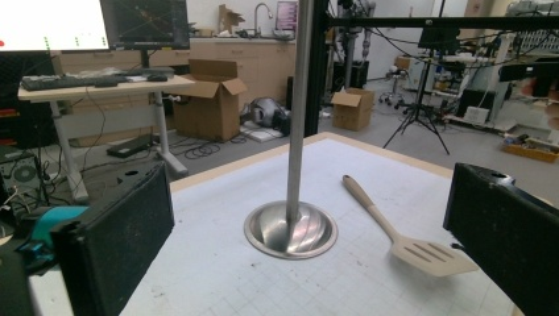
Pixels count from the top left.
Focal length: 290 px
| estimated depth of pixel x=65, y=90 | 53.7 in |
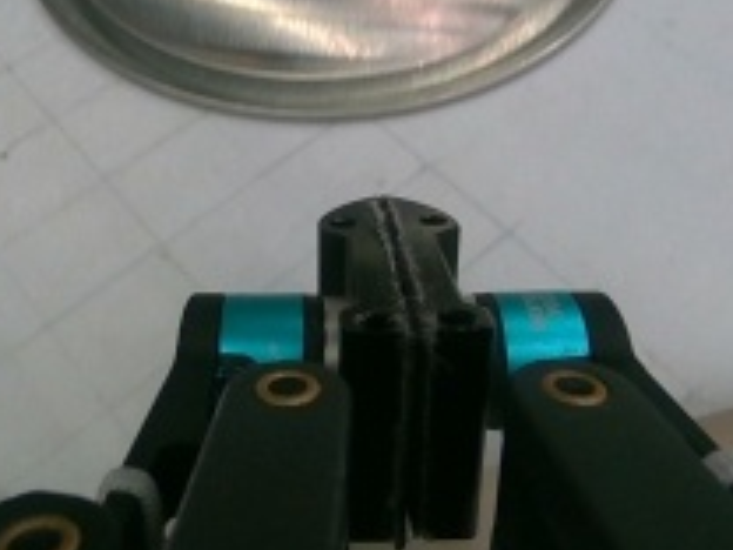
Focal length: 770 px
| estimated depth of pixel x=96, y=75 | 6.1 in |
